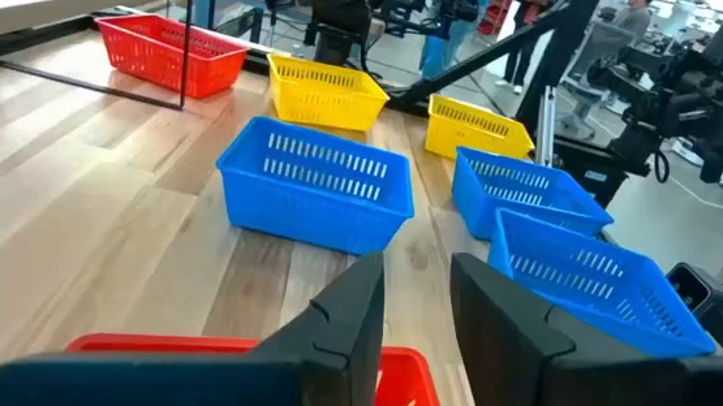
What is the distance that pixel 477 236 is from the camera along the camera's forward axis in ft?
1.43

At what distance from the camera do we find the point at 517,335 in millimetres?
66

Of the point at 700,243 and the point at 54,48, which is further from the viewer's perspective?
the point at 700,243

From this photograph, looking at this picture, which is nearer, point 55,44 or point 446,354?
point 446,354

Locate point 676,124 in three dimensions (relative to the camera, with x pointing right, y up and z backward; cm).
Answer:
(48.5, 12.2, -61.5)

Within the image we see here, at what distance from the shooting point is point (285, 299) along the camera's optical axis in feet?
0.99

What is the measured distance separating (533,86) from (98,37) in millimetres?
692

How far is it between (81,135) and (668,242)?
2397 mm

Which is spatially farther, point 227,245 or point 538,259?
point 538,259

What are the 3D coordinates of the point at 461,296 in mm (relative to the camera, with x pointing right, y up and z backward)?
(22, -21, -93)

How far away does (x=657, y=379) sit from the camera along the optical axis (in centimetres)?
3.7

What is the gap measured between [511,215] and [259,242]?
0.22 meters

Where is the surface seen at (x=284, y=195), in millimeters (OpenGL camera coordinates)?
(-58, 6, -327)

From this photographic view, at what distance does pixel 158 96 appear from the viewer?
1.724 feet

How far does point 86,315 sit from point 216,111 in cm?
33.5

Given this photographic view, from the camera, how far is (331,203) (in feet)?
1.08

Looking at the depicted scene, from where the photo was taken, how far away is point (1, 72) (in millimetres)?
472

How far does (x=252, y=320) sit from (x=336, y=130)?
0.36m

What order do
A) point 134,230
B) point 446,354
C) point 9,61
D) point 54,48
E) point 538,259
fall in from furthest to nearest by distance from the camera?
point 54,48, point 9,61, point 538,259, point 134,230, point 446,354

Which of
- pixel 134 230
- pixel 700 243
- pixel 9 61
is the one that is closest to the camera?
pixel 134 230

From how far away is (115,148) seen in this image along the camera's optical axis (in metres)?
0.40

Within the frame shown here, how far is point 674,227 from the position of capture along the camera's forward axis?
217.4 centimetres

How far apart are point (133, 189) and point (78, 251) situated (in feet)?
0.27
